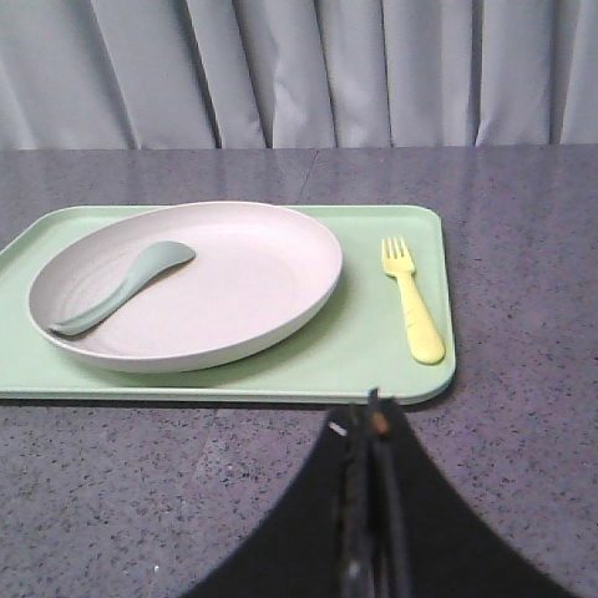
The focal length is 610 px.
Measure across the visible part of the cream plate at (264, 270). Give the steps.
Actual span ≈ 21.6 cm
Edges: (31, 316), (341, 258)
Apparent span = √((341 - 31)² + (316 - 258)²) = 315 px
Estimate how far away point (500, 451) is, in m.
0.33
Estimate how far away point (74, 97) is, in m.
0.76
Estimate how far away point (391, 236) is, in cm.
54.7
